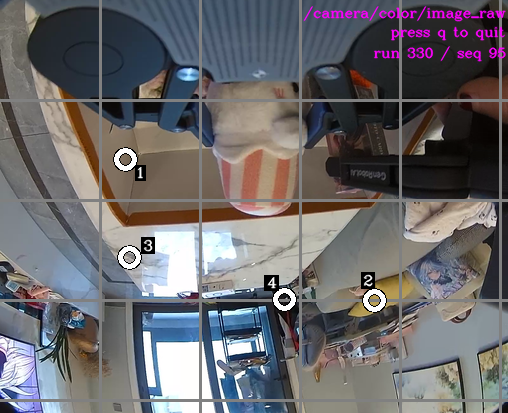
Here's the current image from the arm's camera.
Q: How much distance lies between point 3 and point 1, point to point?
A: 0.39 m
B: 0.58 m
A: A
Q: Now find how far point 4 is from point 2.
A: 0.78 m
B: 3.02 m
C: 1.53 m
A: A
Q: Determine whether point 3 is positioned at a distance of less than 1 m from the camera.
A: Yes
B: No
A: A
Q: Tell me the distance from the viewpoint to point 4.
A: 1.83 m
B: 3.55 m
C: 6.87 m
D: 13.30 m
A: A
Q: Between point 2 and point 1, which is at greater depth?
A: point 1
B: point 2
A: B
